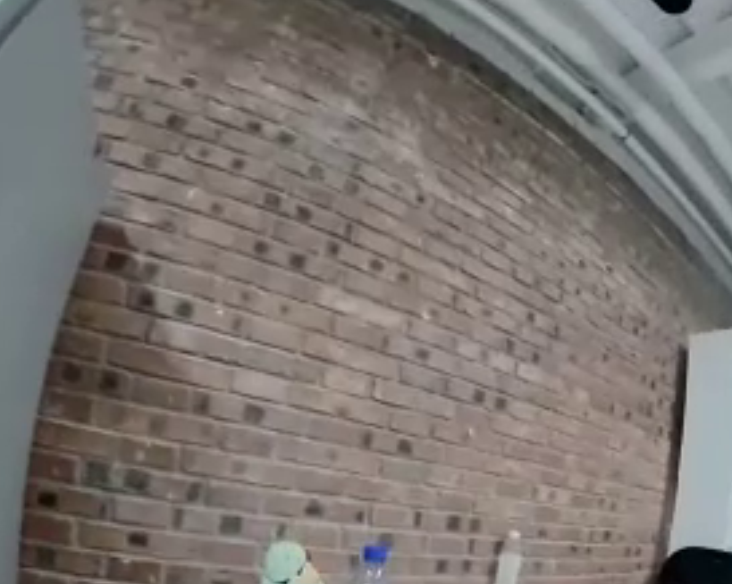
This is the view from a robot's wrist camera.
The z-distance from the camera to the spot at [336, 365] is 91.6 cm.
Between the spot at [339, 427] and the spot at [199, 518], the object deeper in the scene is the spot at [339, 427].
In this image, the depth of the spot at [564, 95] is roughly 154.7 cm.
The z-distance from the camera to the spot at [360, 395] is 91.7 cm.
